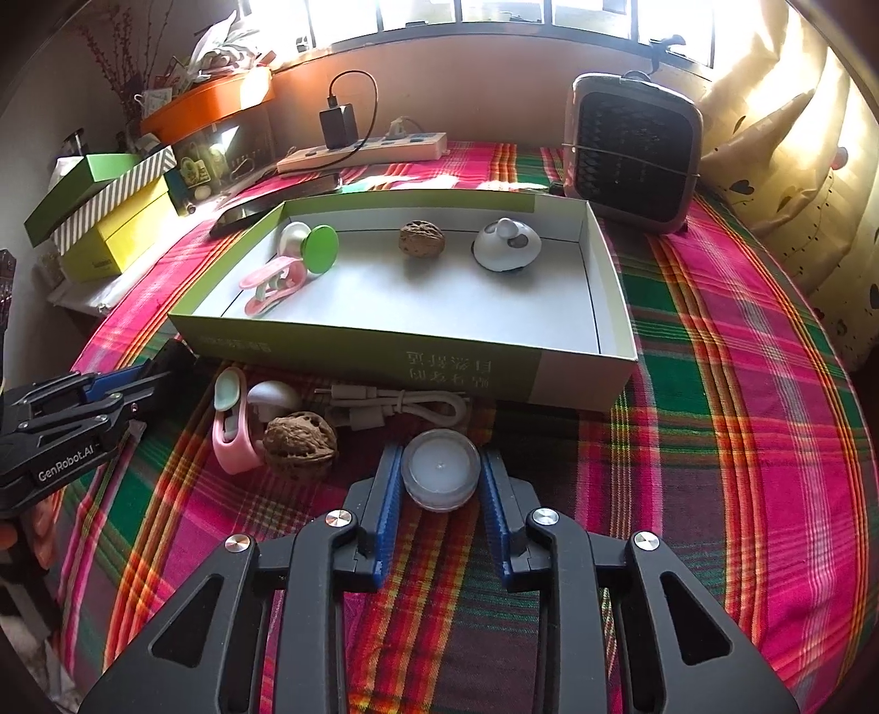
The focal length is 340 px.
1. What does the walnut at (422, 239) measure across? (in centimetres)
2.8 cm, roughly.
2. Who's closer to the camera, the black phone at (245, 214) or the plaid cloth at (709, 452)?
Looks like the plaid cloth.
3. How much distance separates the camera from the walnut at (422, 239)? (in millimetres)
I'd estimate 196 mm.
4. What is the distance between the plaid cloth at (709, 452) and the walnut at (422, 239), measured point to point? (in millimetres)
Close to 196 mm.
